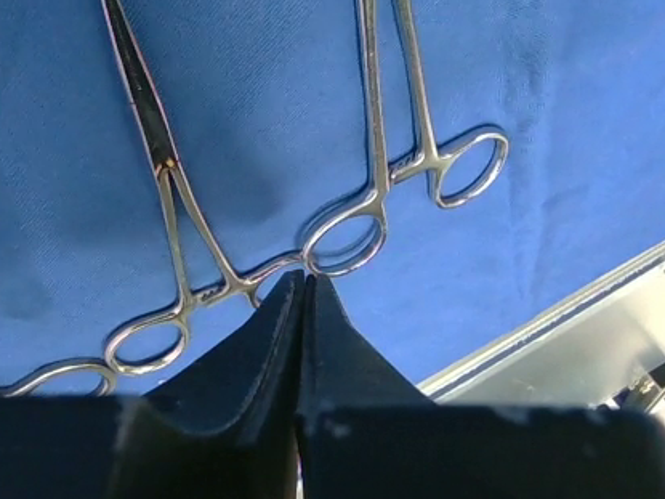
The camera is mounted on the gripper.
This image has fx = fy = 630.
### What is the depth value of the point at (351, 332)?
[A] 22.9 centimeters
[B] 50.4 centimeters
[C] 10.4 centimeters
[C]

### Am I right that the point at (518, 132) is closer to the camera than the point at (326, 300), or not?
[A] No
[B] Yes
[A]

### Range to the point at (64, 278)?
[A] 14.3 centimeters
[B] 25.7 centimeters
[A]

